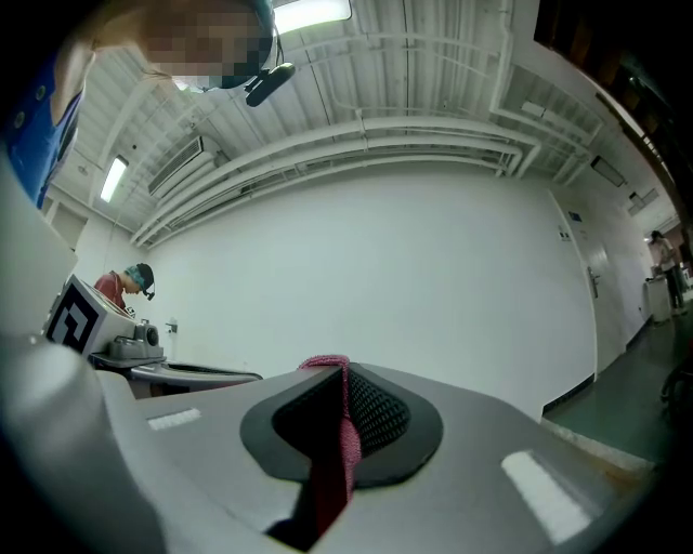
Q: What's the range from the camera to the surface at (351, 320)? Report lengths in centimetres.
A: Approximately 108.3 centimetres.
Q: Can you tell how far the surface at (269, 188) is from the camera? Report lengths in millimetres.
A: The surface at (269, 188) sits about 1517 millimetres away.
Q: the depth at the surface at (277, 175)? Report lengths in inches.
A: I'd say 60.2 inches.
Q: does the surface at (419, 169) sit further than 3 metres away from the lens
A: No
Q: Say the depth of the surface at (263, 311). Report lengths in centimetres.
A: It's roughly 123.2 centimetres from the lens.
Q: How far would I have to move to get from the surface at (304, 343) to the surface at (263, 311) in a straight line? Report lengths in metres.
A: Around 0.446 metres.
